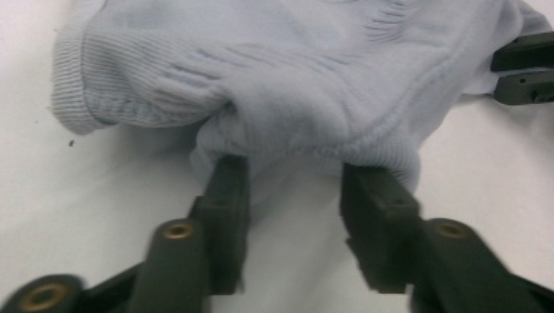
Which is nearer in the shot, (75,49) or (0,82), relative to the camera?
(75,49)

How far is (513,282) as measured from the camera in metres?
0.058

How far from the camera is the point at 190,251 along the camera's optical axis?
6.3 cm

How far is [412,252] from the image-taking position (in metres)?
0.073

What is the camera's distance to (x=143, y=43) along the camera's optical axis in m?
0.084

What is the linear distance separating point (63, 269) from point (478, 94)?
25.8 centimetres

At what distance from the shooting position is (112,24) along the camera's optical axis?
0.087 metres

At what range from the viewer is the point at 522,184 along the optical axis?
0.655 feet

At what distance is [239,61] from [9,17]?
0.120m

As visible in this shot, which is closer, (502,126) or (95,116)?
(95,116)

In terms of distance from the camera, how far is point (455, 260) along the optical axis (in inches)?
2.46

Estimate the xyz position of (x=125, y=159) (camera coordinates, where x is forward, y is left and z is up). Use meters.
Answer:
(0.124, 0.059, -0.001)

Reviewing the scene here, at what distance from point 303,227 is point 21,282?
99 millimetres

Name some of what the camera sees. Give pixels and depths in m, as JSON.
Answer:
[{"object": "bunched hem", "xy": [284, 138], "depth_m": 0.086}]

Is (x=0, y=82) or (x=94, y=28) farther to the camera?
(x=0, y=82)

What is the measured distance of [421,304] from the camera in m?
0.069

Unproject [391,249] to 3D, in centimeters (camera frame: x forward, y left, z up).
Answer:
(7.5, -2.6, -2.2)

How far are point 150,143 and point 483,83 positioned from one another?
0.719ft
